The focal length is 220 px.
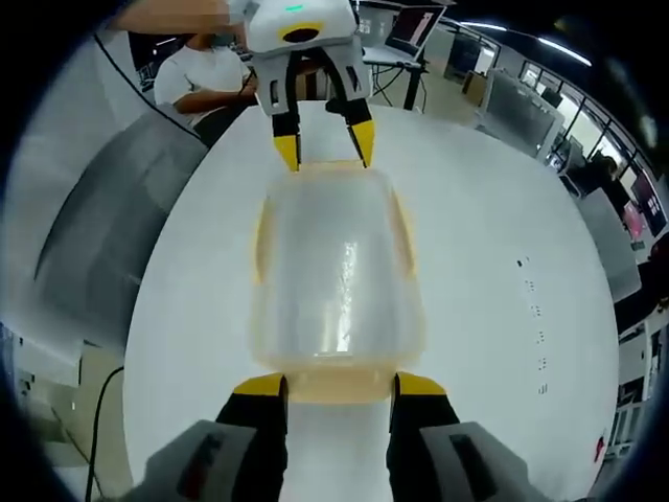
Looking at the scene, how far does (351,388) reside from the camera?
0.11 meters

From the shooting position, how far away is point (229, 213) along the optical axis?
288 millimetres

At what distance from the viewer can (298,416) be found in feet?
0.58

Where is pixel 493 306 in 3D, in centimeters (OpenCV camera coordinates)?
(20.9, 5.3, 23.4)

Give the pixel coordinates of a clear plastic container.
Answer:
(337, 267)

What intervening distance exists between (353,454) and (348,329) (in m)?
0.14

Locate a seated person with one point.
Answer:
[204, 72]

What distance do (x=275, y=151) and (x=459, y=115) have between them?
10.839 ft

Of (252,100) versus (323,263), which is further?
(252,100)

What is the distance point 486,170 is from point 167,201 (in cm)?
66.8

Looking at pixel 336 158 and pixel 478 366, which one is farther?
pixel 336 158

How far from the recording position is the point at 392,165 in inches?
13.72

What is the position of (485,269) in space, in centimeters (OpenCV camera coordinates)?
(21.1, 0.3, 26.0)

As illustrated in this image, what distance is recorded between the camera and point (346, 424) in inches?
6.92

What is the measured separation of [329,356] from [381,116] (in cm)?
54.8

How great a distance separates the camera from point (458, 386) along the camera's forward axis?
191 mm

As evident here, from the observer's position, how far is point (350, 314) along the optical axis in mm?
187

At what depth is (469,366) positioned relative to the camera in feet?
0.66

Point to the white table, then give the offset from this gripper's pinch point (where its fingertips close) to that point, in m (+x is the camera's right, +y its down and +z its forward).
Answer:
[502,314], offset (0.212, 0.008, 0.102)

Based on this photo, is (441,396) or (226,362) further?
(226,362)
